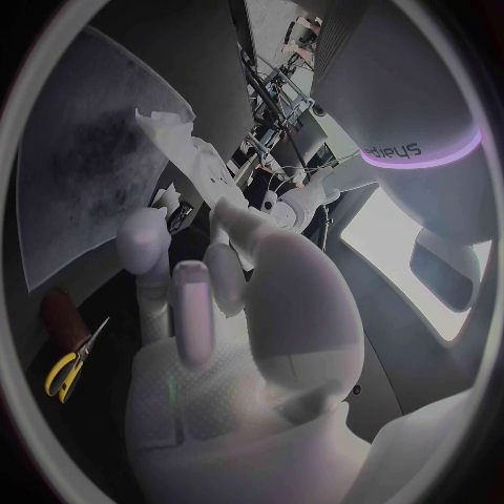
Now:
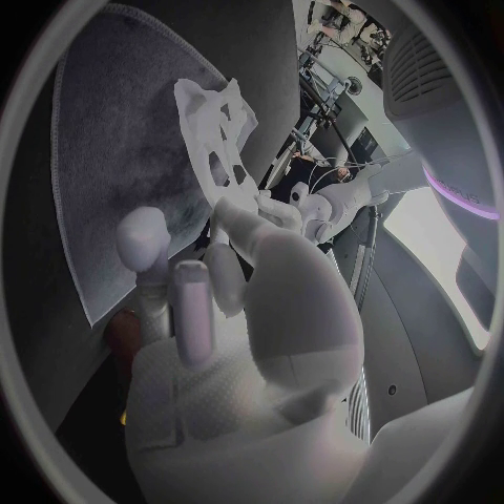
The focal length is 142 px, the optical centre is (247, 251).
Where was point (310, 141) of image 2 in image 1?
[271, 154]
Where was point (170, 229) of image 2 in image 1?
[102, 209]
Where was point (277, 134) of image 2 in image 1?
[227, 136]
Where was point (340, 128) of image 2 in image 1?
[298, 142]
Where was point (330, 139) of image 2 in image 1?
[289, 152]
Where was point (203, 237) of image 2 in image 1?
hidden
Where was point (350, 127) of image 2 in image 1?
[310, 143]
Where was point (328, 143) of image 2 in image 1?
[286, 156]
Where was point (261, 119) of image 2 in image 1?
[203, 113]
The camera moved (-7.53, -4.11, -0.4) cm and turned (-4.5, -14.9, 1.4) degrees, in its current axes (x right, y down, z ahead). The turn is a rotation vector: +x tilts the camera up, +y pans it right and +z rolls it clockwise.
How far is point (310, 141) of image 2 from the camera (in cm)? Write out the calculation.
Match in image 1: (271, 154)
Lens distortion: too large to triangulate
Estimated depth: about 103.8 cm
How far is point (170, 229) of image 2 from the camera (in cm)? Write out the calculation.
Match in image 1: (102, 209)
Lens distortion: too large to triangulate
Estimated depth: about 23.9 cm
